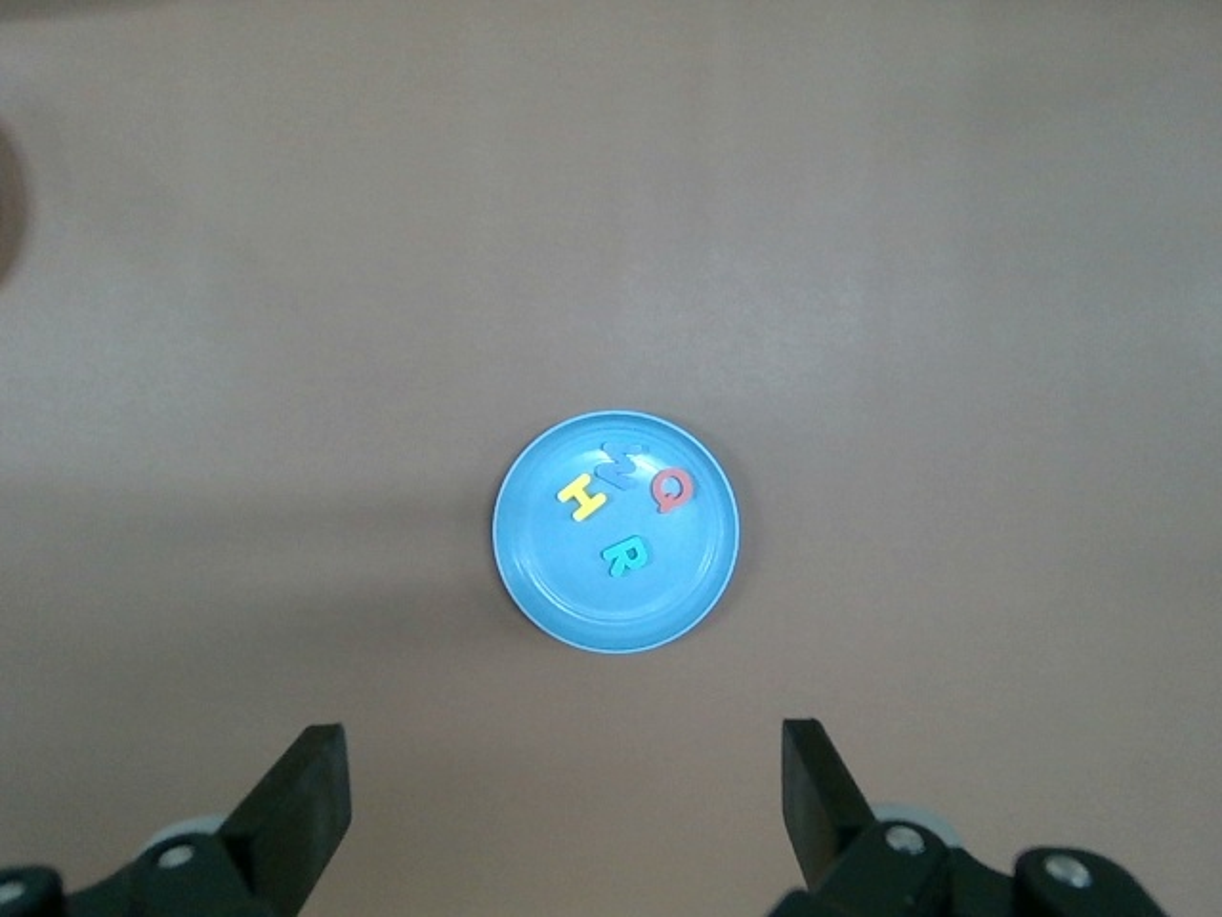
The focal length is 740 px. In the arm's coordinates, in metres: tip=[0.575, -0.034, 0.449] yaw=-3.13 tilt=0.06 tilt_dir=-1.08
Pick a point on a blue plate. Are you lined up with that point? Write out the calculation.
Blue plate: at (617, 514)
Going straight down, the gripper lands at: (611, 498)
Gap right in the picture ≈ 0.004 m
Gap up in the picture ≈ -0.013 m
Picture right, in the arm's axes = (cos(yaw), sin(yaw)) = (cos(-3.13), sin(-3.13)) = (-1.000, -0.012)
Picture up, in the arm's axes = (-sin(yaw), cos(yaw)) = (0.012, -1.000)
Move = gap right * picture right + gap up * picture up = 0.004 * (-1.000, -0.012) + (-0.013) * (0.012, -1.000) = (-0.004, 0.013) m
New position = tip + move = (0.575, -0.034) + (-0.004, 0.013) = (0.571, -0.021) m
Length of the move = sqrt((-0.004)^2 + 0.013^2) = 0.014 m
Lined up (within 0.02 m)? 0.014 < 0.02, so yes
